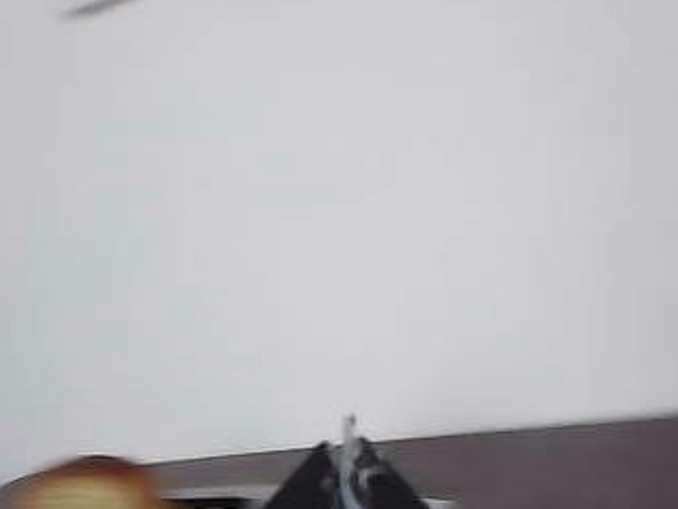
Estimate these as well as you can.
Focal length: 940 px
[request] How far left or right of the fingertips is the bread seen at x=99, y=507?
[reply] 132 millimetres to the left
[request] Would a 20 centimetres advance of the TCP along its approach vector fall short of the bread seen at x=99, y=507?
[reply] yes
